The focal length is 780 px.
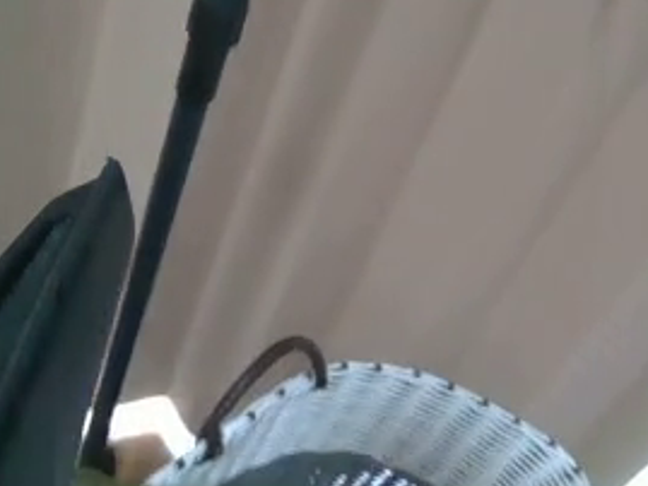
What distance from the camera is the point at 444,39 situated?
0.77 m

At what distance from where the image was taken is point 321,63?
2.603ft

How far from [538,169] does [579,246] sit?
135 mm

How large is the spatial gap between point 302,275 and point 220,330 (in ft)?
0.51

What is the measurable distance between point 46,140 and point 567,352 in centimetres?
71.7

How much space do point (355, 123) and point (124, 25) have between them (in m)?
0.25

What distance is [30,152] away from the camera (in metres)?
0.89

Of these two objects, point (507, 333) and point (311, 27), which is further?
point (507, 333)

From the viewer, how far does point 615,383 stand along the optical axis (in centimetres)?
101.3

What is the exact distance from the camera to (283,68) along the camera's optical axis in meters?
0.80

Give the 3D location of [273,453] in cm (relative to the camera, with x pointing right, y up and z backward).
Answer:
(-4.8, -21.1, -78.9)

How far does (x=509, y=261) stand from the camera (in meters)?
0.97

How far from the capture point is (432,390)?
2.666ft

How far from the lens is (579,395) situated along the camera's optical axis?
3.433 feet

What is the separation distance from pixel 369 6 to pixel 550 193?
313 millimetres

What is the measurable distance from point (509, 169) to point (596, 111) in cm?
11.3

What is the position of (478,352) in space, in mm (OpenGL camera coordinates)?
(215, -152, -1072)

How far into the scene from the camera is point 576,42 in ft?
2.51

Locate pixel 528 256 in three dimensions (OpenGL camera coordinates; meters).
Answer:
(0.256, -0.017, -0.961)
